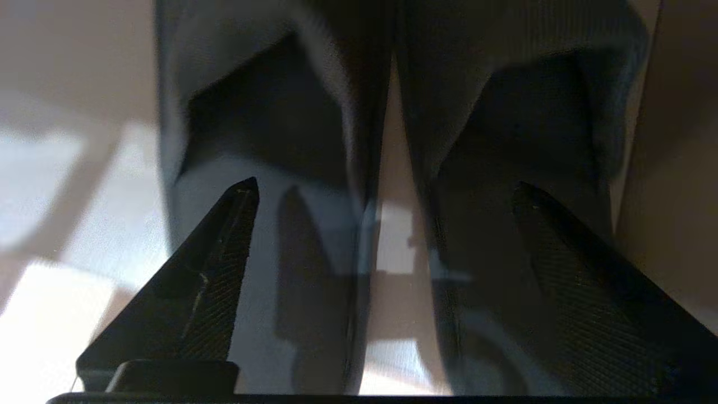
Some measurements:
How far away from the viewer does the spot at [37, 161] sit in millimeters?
160
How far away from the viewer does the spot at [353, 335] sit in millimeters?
155
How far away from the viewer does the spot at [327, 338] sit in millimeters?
153
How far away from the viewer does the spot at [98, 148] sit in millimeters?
162
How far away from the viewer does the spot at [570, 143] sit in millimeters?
164
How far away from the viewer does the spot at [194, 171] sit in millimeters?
158
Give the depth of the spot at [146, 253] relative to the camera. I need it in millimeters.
161
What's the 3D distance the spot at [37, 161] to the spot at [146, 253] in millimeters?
63
